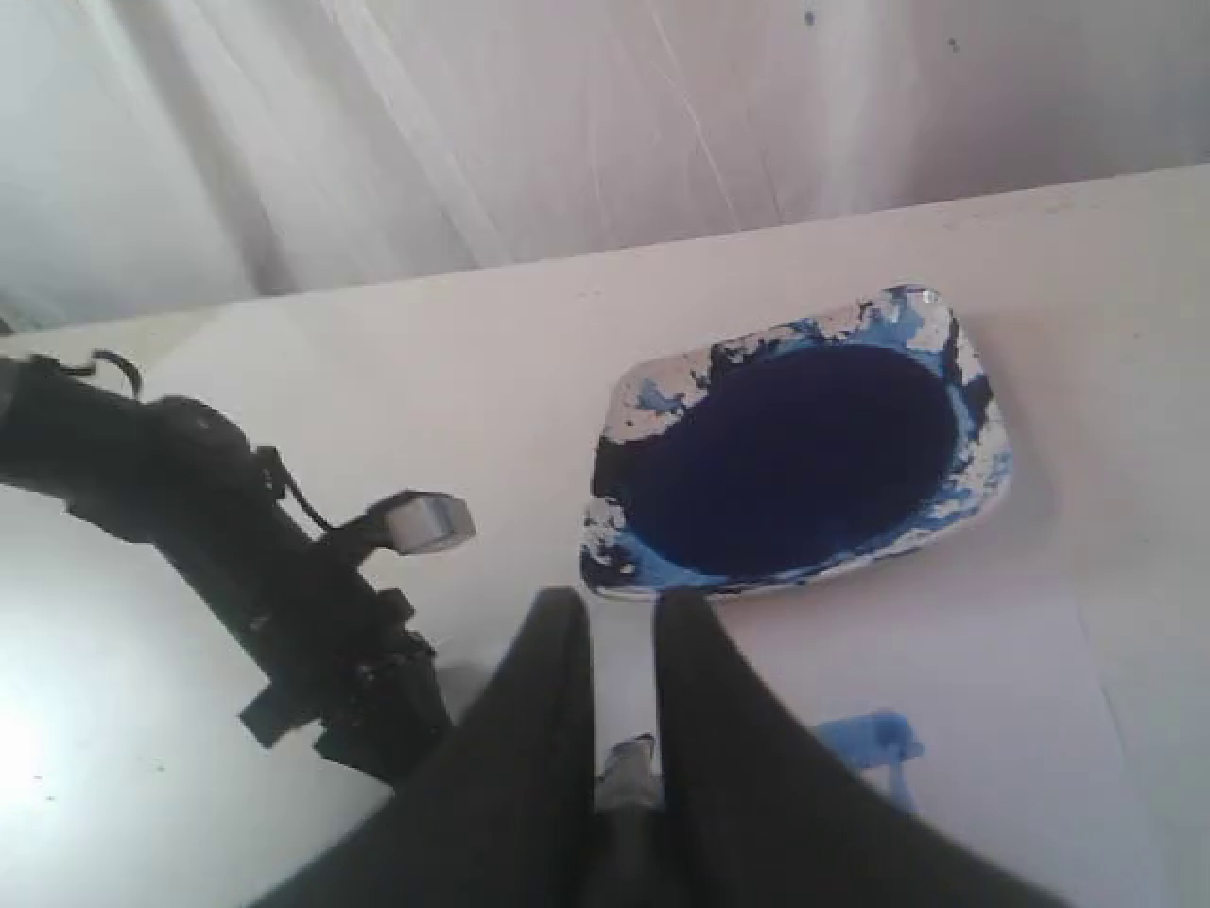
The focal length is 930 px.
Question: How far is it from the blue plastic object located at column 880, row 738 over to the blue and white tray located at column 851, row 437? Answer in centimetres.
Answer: 19.8cm

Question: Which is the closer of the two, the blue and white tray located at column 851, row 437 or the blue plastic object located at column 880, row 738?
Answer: The blue plastic object

